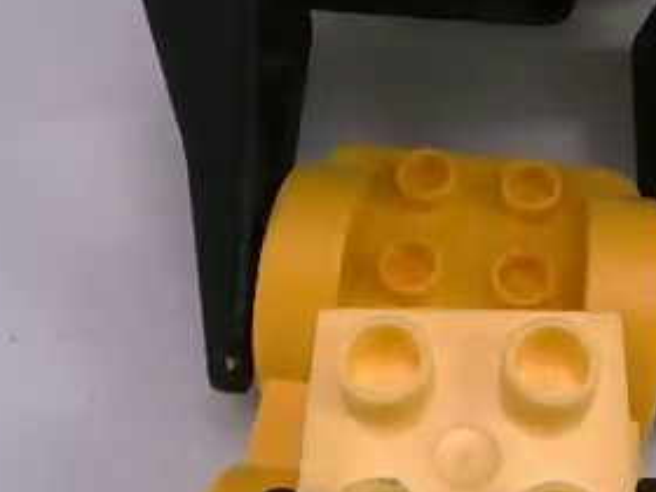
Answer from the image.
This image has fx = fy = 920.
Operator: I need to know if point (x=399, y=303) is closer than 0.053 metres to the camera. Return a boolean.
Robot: false
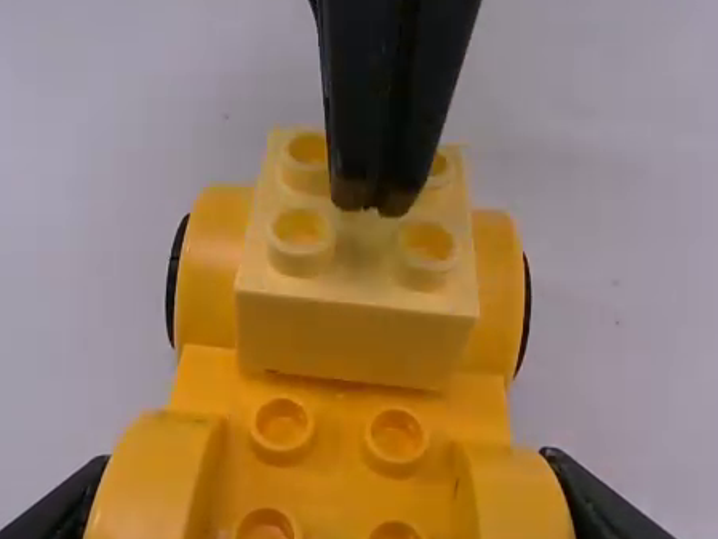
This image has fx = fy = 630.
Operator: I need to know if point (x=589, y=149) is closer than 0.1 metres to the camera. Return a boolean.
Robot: false
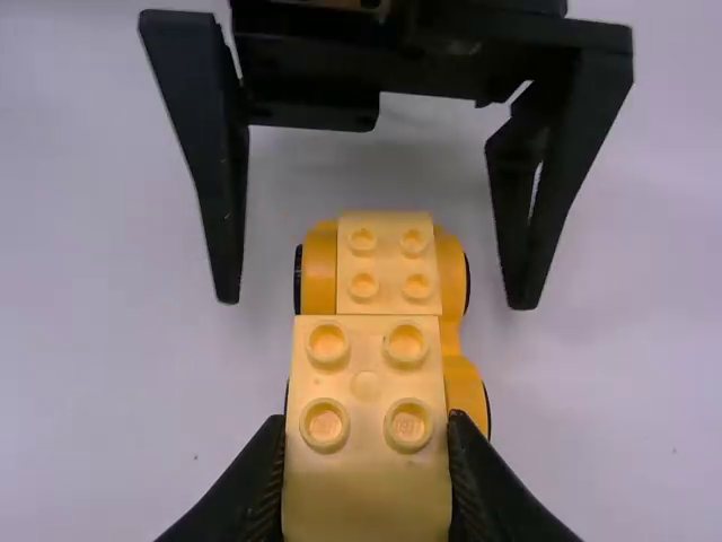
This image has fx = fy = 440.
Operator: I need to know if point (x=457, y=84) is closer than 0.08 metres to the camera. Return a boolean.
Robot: false
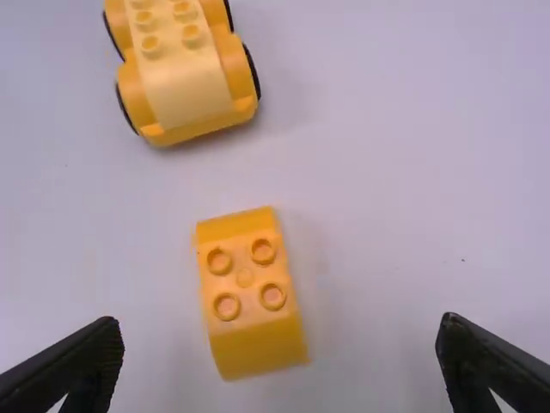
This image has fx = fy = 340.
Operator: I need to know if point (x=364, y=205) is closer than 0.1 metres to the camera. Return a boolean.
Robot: false
